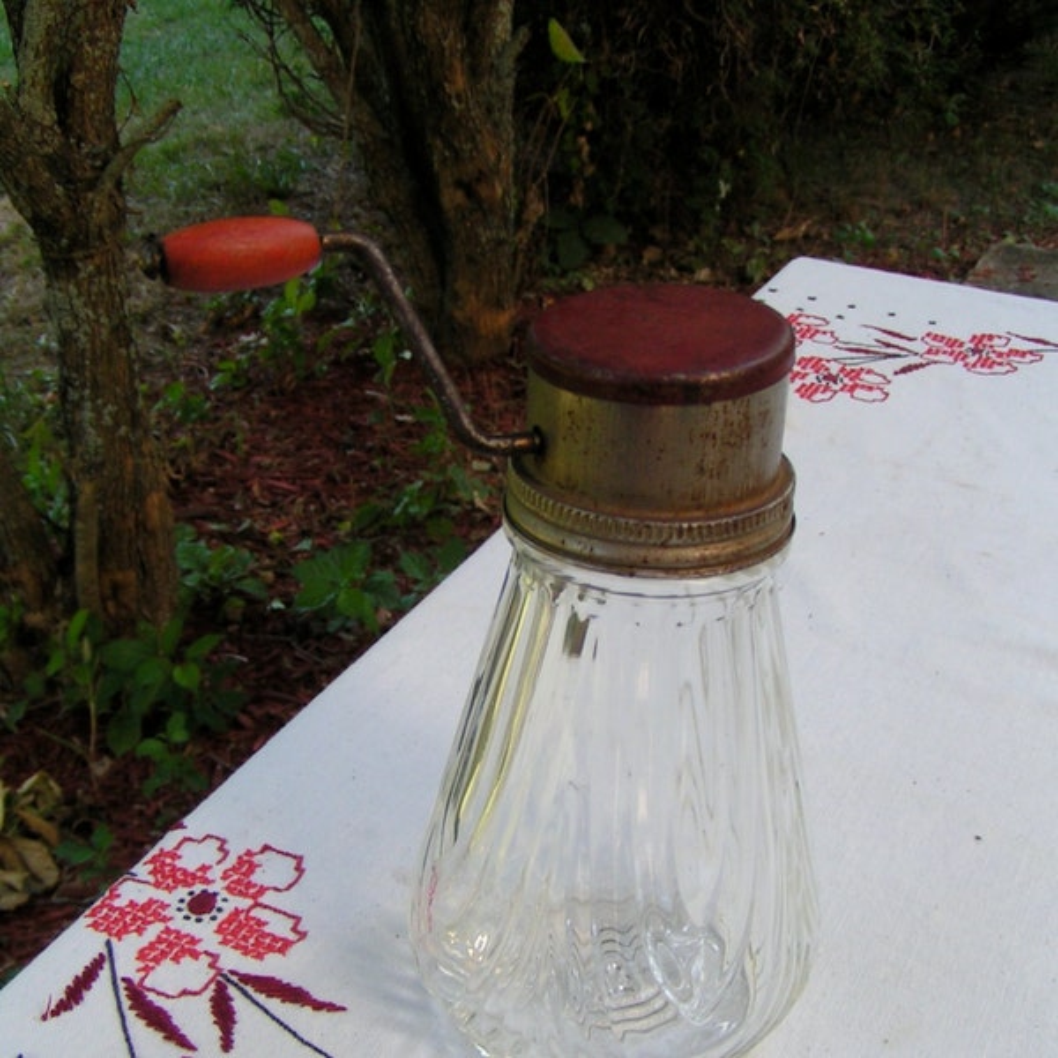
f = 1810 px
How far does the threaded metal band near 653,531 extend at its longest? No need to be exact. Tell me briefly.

6 centimeters.

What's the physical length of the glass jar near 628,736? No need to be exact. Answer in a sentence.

I make the glass jar near 628,736 about 18 centimeters.

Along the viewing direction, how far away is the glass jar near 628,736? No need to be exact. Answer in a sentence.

Its depth is about 43 centimeters.

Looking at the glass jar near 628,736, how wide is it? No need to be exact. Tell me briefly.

8 centimeters wide.

